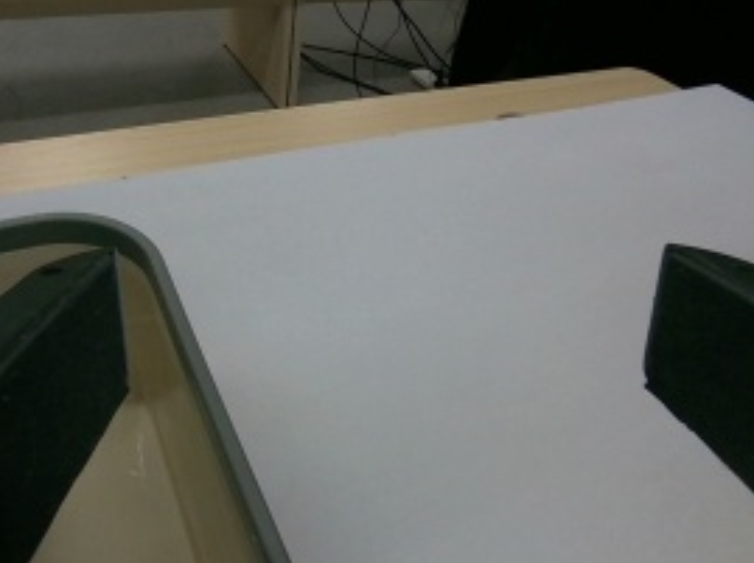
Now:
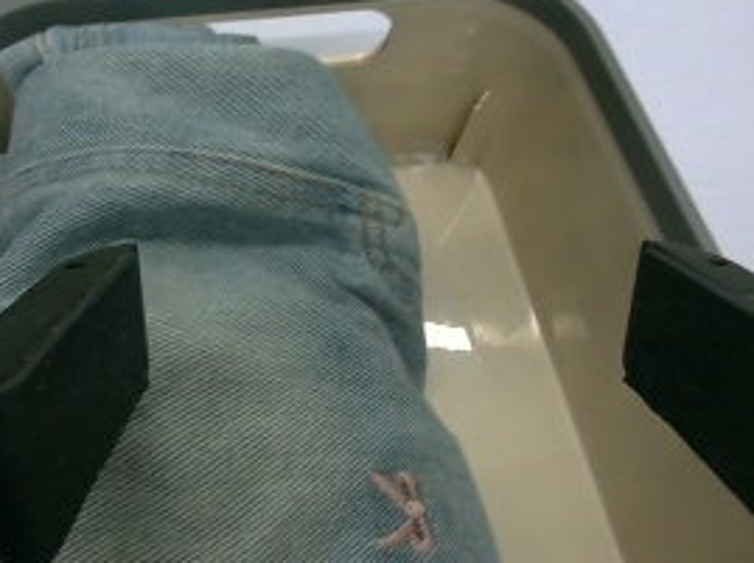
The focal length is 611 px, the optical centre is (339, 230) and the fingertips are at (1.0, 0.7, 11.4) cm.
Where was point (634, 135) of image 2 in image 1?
[185, 356]
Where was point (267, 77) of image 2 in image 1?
out of view
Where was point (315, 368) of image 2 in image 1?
out of view
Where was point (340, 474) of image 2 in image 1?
out of view
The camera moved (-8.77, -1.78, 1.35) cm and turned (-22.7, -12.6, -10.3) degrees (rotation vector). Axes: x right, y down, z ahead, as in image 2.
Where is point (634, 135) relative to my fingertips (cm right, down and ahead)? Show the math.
Same point in image 1: (185, 356)
Lens distortion: small
Without the rotation = (185, 356) rotated by (22.7, 12.6, 10.3) degrees = (326, 94)
Parallax in x = 326 − 634 = -308 px
Pixels from centre = 326 − 339 = -13 px
Depth = (focal length × move right − pixels from centre × move ahead) / parallax = (611 × (-8.77) − (-13) × 1.35) / (-308) = (-5358.47 − (-17.55)) / (-308) = -5340.92 / (-308) = 17.3 cm
Right of the camera = (x − centre x) × depth / focal length = (634 − 339) × 17.3 / 611 = 8.4 cm
Down from the camera = (y − centre y) × depth / focal length = (135 − 230) × 17.3 / 611 = -2.7 cm
Offset = (right, down, depth) − fingertips = (8.4, -2.7, 17.3) − (1.0, 0.7, 11.4) = (7.4, -3.4, 5.9) cm
Between the fingers? no
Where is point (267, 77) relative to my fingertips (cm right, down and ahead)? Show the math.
Same point in image 1: out of view, so can't triangulate
Estimated depth ≈ 17.1 cm
Right of the camera = (x − centre x) × depth / focal length = (267 − 339) × 17.1 / 611 = -2.0 cm
Down from the camera = (y − centre y) × depth / focal length = (77 − 230) × 17.1 / 611 = -4.3 cm
Offset = (right, down, depth) − fingertips = (-2.0, -4.3, 17.1) − (1.0, 0.7, 11.4) = (-3.0, -5.0, 5.7) cm
Between the fingers? no
